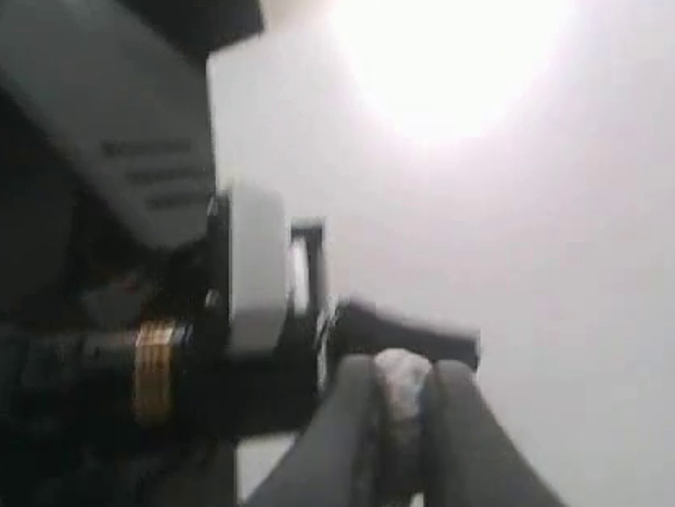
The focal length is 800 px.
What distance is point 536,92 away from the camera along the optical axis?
0.783 meters

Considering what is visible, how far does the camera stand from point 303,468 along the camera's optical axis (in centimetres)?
8.8

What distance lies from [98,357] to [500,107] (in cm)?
50.1

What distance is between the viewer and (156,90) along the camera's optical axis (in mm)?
2354

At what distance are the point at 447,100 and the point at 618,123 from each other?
0.185m

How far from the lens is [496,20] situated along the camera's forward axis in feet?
2.904

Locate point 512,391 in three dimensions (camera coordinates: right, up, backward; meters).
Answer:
(0.128, -0.101, -0.587)

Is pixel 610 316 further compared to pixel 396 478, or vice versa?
pixel 610 316

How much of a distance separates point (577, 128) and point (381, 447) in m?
0.691

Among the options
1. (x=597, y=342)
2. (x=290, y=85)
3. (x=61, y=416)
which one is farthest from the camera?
(x=290, y=85)

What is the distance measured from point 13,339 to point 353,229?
0.373 m

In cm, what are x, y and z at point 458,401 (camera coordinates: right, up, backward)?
(1.5, -1.9, -10.2)

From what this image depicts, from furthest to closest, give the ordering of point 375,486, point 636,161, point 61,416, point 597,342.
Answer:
point 636,161
point 597,342
point 61,416
point 375,486

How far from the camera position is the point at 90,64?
7.544ft

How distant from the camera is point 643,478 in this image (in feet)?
1.691

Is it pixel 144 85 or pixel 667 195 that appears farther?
pixel 144 85

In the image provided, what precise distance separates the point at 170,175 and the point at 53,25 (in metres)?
0.511

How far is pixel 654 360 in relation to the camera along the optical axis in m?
0.562

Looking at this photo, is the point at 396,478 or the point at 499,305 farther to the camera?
the point at 499,305

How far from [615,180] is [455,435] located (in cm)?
62.9

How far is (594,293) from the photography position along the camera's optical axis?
24.17 inches

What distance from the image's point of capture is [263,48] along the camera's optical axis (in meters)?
1.019

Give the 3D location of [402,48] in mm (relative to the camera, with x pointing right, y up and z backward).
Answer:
(75, 237, -914)
